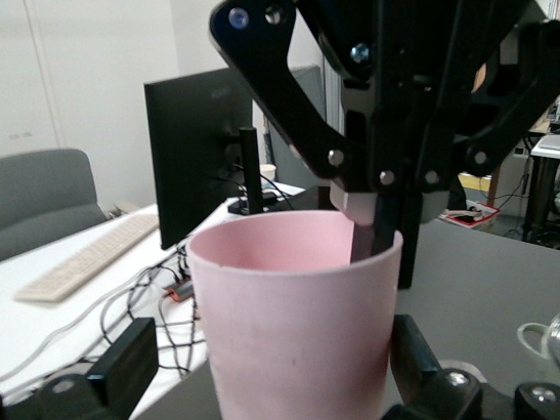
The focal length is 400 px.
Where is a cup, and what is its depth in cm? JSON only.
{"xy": [296, 329], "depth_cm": 11.0}
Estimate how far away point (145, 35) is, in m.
2.38
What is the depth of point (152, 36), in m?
2.41
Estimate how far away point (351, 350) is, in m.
0.12
